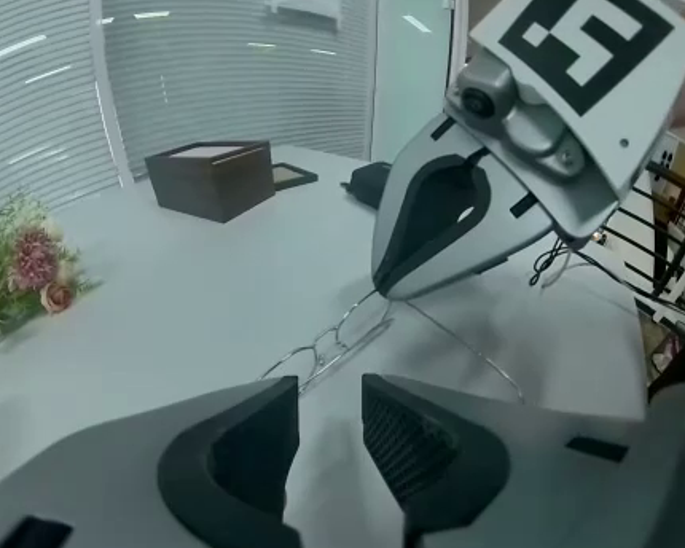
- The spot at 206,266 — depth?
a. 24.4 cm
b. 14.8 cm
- a
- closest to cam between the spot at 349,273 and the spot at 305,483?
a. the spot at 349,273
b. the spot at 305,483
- b
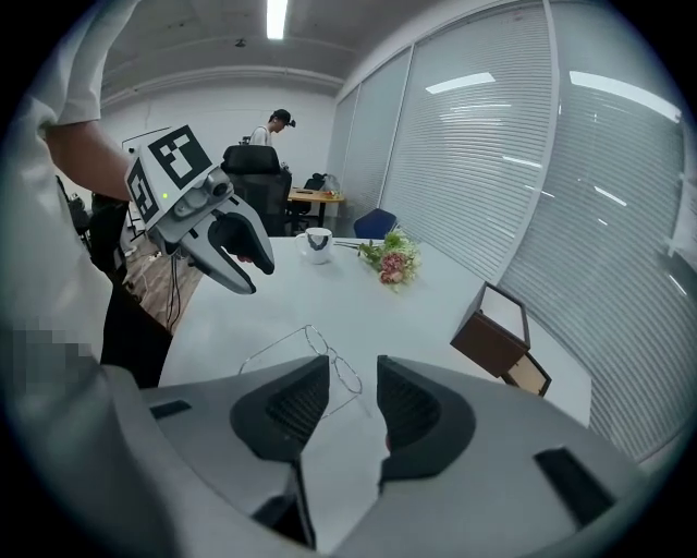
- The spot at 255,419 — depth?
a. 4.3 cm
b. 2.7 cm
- a
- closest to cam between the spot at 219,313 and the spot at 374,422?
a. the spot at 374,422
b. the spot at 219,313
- a
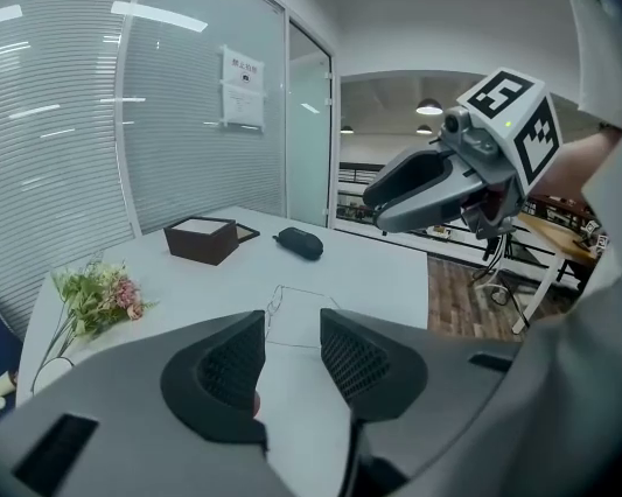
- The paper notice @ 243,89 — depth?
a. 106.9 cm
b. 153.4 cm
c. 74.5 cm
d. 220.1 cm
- c
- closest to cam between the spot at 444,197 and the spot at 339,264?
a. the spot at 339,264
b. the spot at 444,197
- b
